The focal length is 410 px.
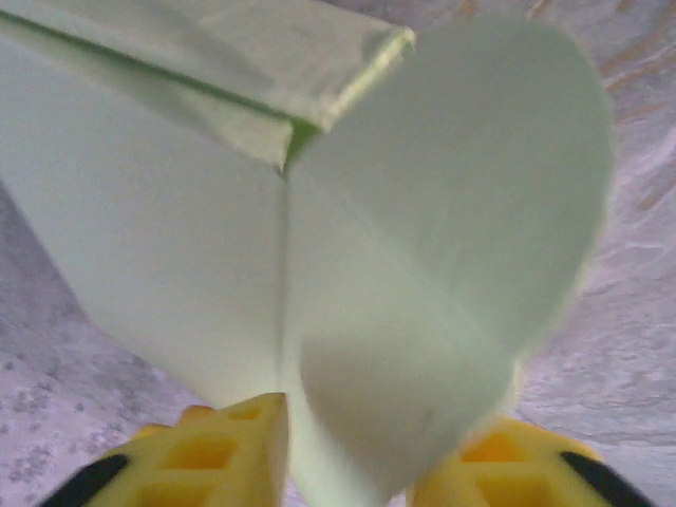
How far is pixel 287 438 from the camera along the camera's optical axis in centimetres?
9.1

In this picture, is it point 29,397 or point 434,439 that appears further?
point 29,397

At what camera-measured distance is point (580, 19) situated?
7.6 cm

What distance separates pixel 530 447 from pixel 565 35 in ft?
0.245

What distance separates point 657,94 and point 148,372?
385mm

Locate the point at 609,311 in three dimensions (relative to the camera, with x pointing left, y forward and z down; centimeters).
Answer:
(-8.0, 12.0, 1.7)

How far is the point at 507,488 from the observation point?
0.059 metres

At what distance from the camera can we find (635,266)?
107mm

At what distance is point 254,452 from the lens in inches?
2.56

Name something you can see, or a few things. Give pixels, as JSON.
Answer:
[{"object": "folded wall", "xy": [211, 63]}]

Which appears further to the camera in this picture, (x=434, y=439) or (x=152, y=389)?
(x=152, y=389)

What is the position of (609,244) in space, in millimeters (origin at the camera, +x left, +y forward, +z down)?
(-70, 106, -2)

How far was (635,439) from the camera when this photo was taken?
0.520ft

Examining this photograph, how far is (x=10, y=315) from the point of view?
410 mm

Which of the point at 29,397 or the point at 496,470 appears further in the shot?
the point at 29,397

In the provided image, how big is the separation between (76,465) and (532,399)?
635 mm

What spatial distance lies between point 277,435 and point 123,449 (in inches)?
1.04

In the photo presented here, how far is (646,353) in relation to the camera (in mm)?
126
